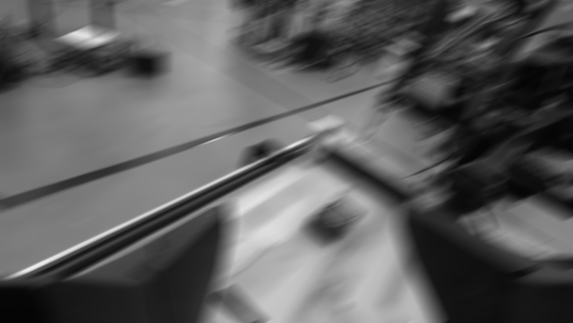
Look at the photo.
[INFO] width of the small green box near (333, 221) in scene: 6.2cm.
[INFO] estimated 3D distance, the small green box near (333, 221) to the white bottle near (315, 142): 22.8cm.
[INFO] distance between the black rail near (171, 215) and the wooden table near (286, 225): 19.6cm.
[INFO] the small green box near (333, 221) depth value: 52.0cm.
